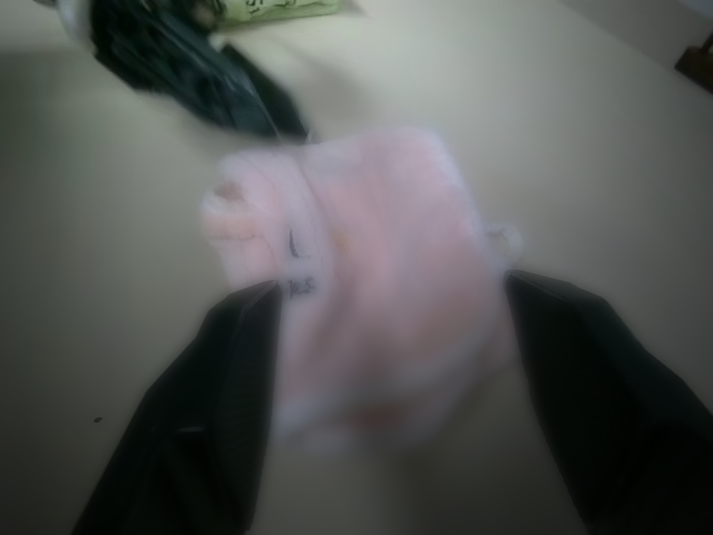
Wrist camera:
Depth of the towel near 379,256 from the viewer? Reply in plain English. Maybe 195 mm.
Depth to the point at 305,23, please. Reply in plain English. Looks like 402 mm.
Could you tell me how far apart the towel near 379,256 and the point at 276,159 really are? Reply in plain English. Roughly 69 mm.
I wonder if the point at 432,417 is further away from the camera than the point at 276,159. Nope.
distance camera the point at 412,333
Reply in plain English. 172 mm, roughly.
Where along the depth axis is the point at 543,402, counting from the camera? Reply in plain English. Approximately 84 mm.
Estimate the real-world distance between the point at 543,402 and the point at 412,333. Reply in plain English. Around 89 mm, point to point.
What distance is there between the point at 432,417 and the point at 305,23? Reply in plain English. Around 374 mm, point to point.
